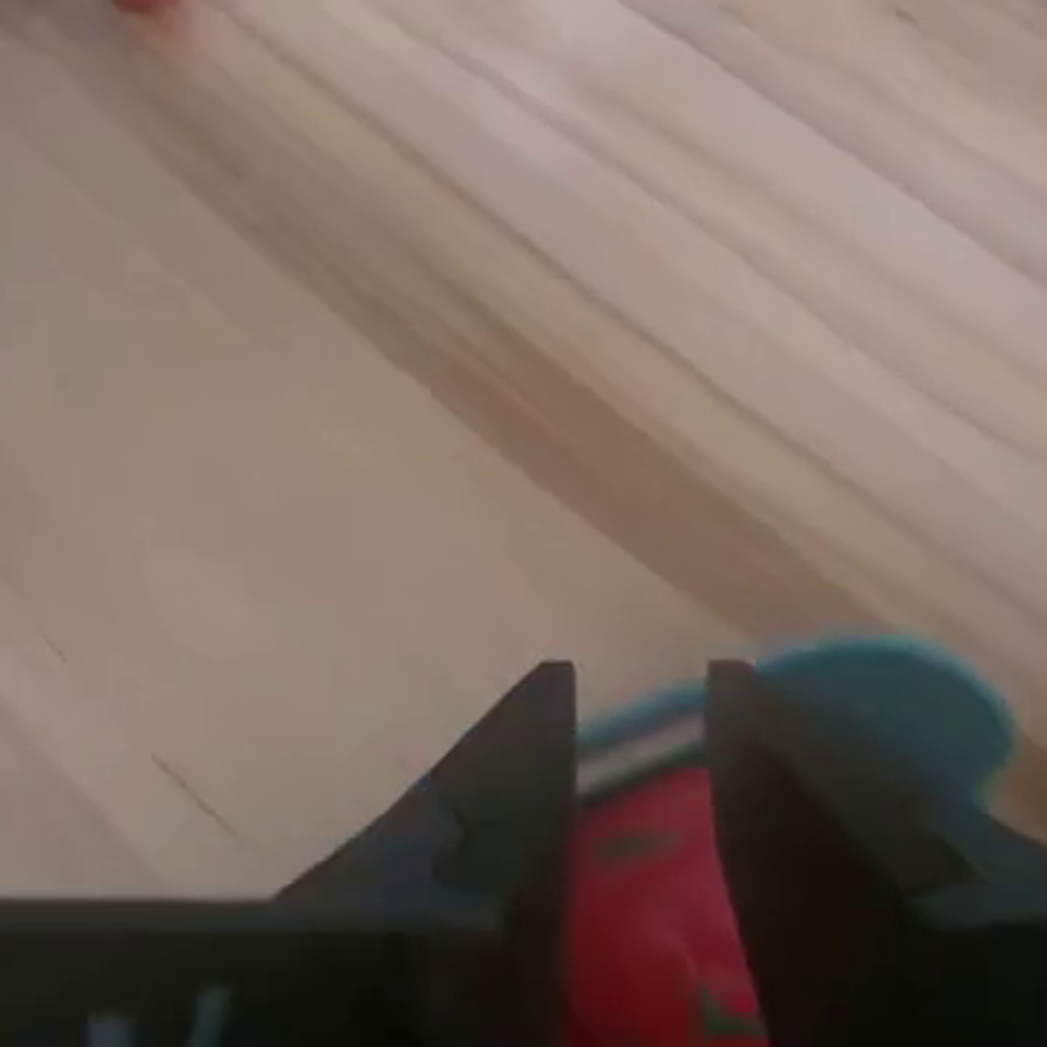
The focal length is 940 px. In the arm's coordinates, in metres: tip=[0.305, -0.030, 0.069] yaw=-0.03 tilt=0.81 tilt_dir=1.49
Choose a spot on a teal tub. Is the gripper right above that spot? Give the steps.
Teal tub: pixel (903, 699)
Going straight down, the gripper lands at: (615, 763)
Gap right in the image ≈ 0.043 m
Gap up in the image ≈ 0.008 m
Image right, in the arm's axes = (cos(yaw), sin(yaw)) = (cos(-0.03), sin(-0.03)) = (1.000, -0.030)
Image up, in the arm's axes = (-sin(yaw), cos(yaw)) = (0.030, 1.000)
Move = gap right * image right + gap up * image up = 0.043 * (1.000, -0.030) + 0.008 * (0.030, 1.000) = (0.043, 0.007) m
Target = tip + move = (0.305, -0.030) + (0.043, 0.007) = (0.348, -0.023) m
Distance to move = sqrt(0.043^2 + 0.007^2) = 0.044 m
Lined up (within 0.02 m)? 0.044 >= 0.02, so no
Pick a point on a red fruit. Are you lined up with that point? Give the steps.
Red fruit: pixel (641, 903)
Going straight down, the gripper lands at: (615, 763)
Gap right in the image ≈ 0.003 m
Gap up in the image ≈ -0.021 m
Image right, in the arm's axes = (cos(yaw), sin(yaw)) = (cos(-0.03), sin(-0.03)) = (1.000, -0.030)
Image up, in the arm's axes = (-sin(yaw), cos(yaw)) = (0.030, 1.000)
Move = gap right * image right + gap up * image up = 0.003 * (1.000, -0.030) + (-0.021) * (0.030, 1.000) = (0.002, -0.021) m
Target = tip + move = (0.305, -0.030) + (0.002, -0.021) = (0.307, -0.051) m
Distance to move = sqrt(0.002^2 + (-0.021)^2) = 0.021 m
Lined up (within 0.02 m)? 0.021 >= 0.02, so no
